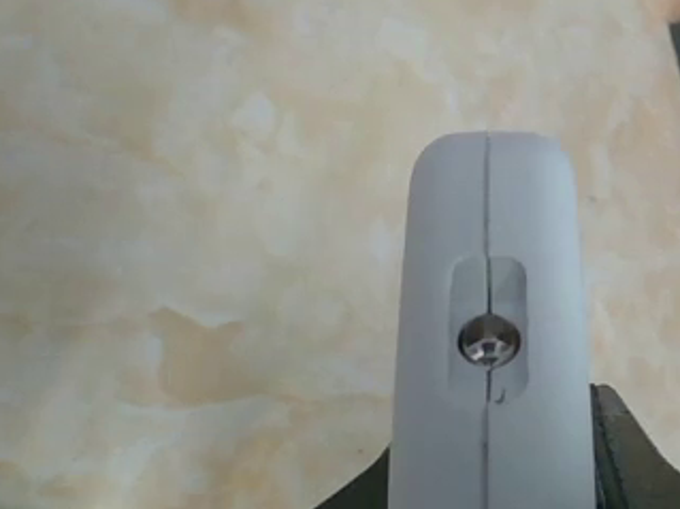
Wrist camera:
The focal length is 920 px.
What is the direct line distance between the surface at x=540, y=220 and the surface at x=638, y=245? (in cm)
Estimated: 36.5cm.
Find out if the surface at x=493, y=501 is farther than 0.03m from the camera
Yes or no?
yes
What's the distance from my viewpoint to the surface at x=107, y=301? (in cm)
27.9cm or so.
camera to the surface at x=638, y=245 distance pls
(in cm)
42.9cm, roughly.
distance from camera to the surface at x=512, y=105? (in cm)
38.1cm.
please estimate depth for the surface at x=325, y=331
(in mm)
It's about 321mm away.
